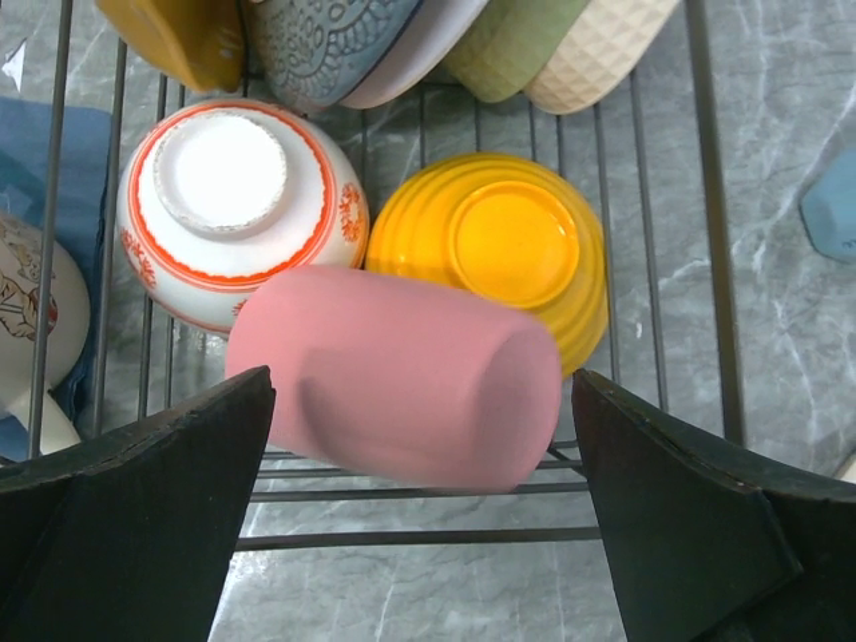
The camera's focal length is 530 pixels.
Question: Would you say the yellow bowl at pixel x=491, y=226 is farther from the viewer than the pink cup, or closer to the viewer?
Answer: farther

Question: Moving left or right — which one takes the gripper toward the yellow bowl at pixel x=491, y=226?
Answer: right

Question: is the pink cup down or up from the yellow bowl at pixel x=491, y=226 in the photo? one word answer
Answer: down

